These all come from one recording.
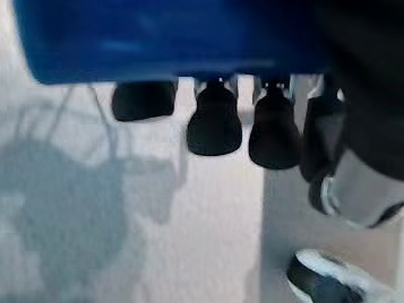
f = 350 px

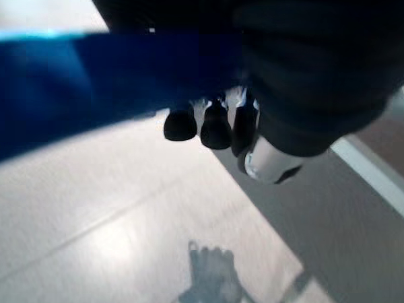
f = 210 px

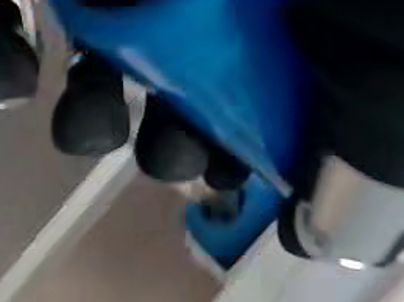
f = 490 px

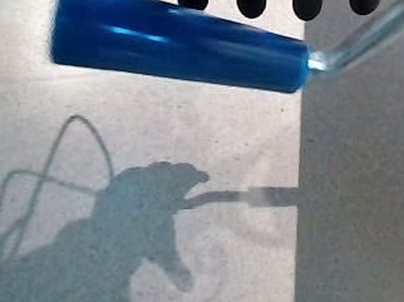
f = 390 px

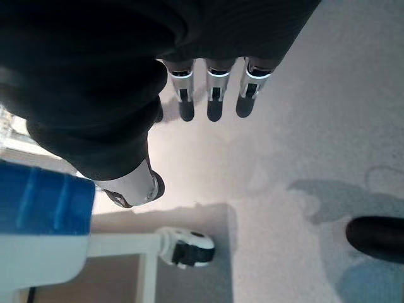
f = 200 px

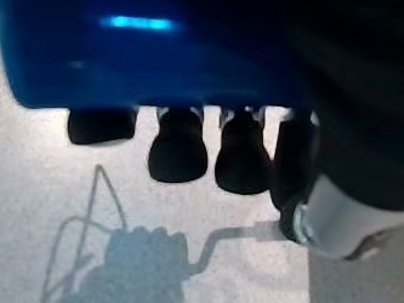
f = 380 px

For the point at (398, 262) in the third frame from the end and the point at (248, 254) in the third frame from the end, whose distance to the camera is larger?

the point at (398, 262) in the third frame from the end

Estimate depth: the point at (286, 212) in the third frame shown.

about 9.6 cm

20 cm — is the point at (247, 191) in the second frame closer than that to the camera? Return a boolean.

false

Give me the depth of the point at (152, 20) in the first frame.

about 6.7 cm

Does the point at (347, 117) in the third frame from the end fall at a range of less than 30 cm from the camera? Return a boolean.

false

